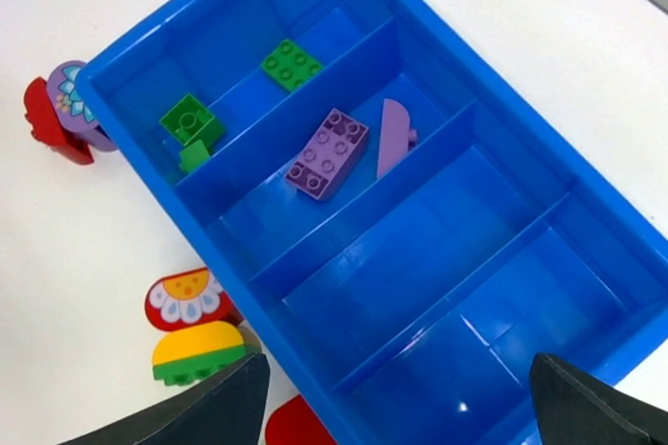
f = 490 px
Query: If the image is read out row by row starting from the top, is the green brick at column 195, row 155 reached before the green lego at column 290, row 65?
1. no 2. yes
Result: 1. no
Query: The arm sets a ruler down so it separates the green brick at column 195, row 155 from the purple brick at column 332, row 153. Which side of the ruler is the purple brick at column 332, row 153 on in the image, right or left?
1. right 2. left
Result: 1. right
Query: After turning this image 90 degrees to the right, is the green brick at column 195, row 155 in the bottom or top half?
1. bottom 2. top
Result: 2. top
